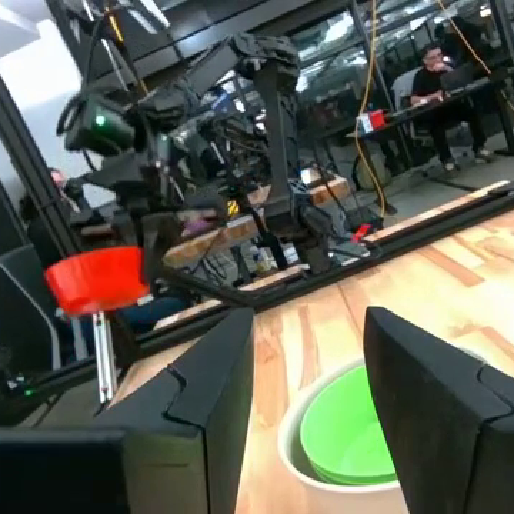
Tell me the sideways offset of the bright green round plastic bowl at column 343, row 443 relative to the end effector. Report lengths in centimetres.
Right 4.0 centimetres

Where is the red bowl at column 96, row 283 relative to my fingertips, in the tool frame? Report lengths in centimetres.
Left 20.0 centimetres / down 14.8 centimetres / forward 35.9 centimetres

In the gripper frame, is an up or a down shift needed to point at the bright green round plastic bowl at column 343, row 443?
Down

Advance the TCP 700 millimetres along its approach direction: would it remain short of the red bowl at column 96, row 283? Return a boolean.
False

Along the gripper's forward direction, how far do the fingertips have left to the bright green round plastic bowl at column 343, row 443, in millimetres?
172 millimetres

